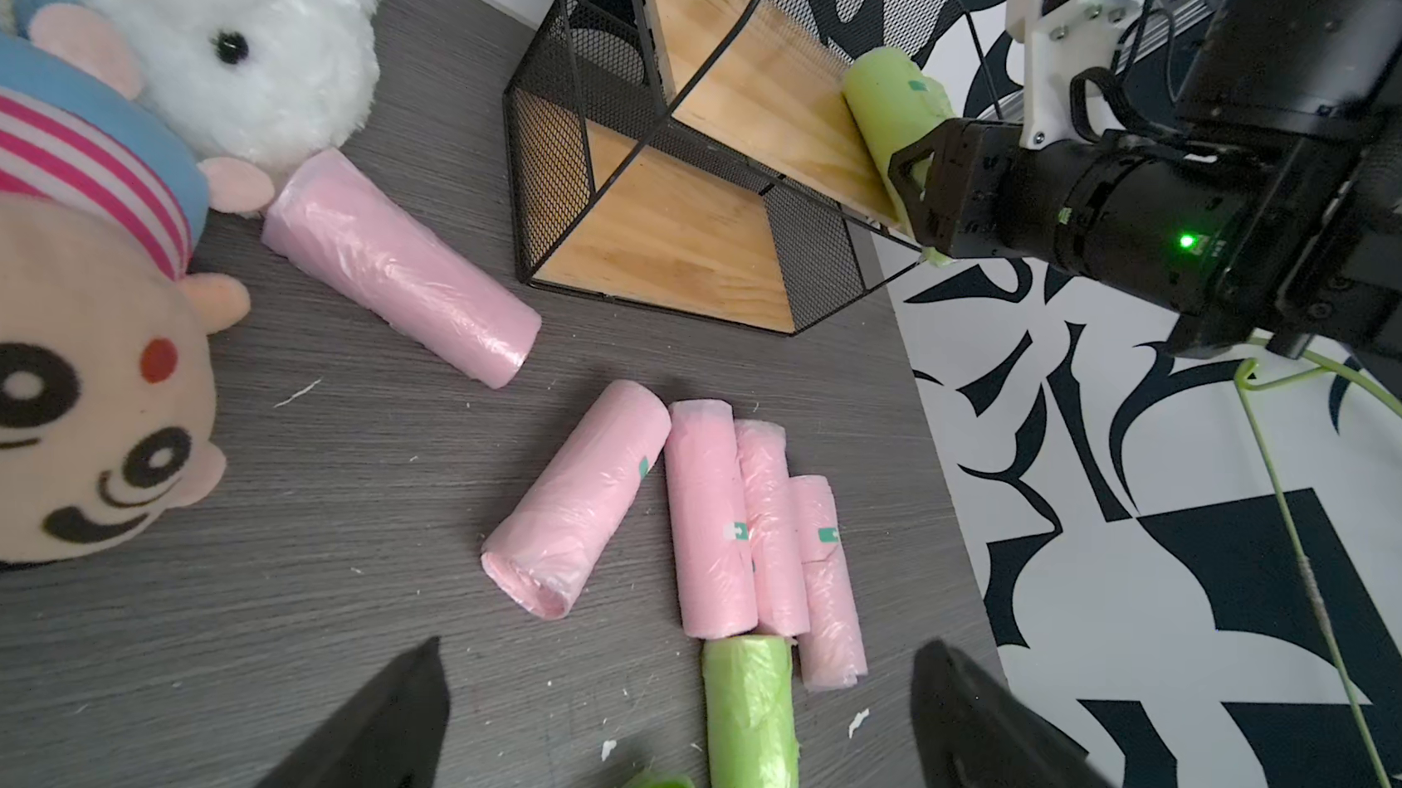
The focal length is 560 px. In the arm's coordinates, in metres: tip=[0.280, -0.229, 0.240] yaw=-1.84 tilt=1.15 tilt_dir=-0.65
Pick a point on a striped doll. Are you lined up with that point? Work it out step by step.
Striped doll: pixel (30, 372)
Spot straight below the gripper: (343, 711)
Error right in the image ≈ -0.119 m
Error up in the image ≈ 0.071 m
Image right, in the arm's axes = (cos(yaw), sin(yaw)) = (cos(-1.84), sin(-1.84)) = (-0.266, -0.964)
Image up, in the arm's axes = (-sin(yaw), cos(yaw)) = (0.964, -0.266)
Move = error right × image right + error up × image up = -0.119 × (-0.266, -0.964) + 0.071 × (0.964, -0.266) = (0.100, 0.096) m
New position = tip + move = (0.280, -0.229) + (0.100, 0.096) = (0.380, -0.133) m
Distance to move = √(0.100² + 0.096²) = 0.139 m
Lined up (within 0.02 m)? 0.139 ≥ 0.02, so no
